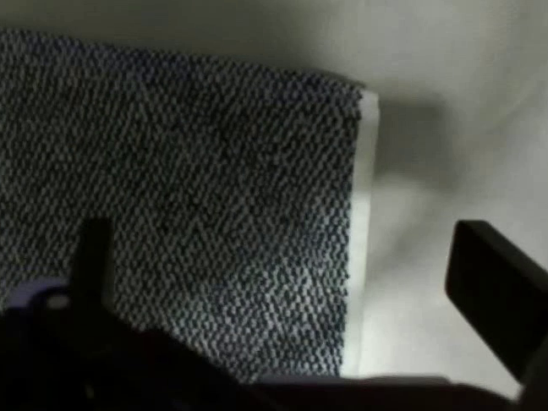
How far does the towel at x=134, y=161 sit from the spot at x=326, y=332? Roughly 93 millimetres.
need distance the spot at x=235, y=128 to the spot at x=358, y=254 Roughly 64 millimetres.
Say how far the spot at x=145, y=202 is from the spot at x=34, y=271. Roughly 49 millimetres.
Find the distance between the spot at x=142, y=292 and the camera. Roughly 224 millimetres.
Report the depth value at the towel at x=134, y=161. Roughly 219 millimetres.
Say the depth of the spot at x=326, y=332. Roughly 234 millimetres.
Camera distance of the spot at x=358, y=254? Roughly 235 millimetres.
